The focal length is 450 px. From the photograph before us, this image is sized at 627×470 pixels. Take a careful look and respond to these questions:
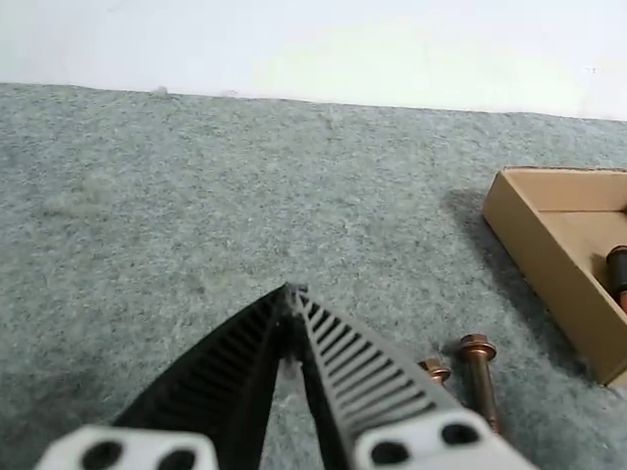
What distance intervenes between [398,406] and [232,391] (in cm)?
3.3

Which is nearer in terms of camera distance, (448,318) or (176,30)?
(448,318)

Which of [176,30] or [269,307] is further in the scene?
[176,30]

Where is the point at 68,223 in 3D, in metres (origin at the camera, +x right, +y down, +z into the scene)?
(-0.152, -0.007, 0.283)

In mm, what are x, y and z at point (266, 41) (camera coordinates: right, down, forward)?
(-43, -177, 415)

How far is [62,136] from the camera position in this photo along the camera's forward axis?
0.350 metres

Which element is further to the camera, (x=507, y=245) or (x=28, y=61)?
(x=28, y=61)

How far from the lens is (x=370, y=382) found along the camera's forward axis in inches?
3.63

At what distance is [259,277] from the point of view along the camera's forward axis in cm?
27.4

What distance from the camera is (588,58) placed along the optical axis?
0.488 meters

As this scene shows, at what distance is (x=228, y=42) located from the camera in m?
0.410

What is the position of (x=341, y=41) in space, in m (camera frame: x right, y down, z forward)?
(0.027, -0.183, 0.427)

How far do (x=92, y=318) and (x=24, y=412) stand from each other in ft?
0.174

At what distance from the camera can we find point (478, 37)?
1.474ft

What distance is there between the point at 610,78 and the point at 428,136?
9.77 inches

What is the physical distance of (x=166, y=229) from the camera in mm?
292

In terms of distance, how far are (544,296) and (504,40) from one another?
29.3 cm

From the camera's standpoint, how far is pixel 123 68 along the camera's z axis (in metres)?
0.409

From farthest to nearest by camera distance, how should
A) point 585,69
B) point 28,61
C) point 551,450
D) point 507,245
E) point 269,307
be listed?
point 585,69 > point 28,61 > point 507,245 > point 551,450 > point 269,307

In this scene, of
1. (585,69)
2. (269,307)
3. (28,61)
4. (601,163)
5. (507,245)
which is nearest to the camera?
(269,307)

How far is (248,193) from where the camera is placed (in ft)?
1.092

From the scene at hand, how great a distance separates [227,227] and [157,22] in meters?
0.211
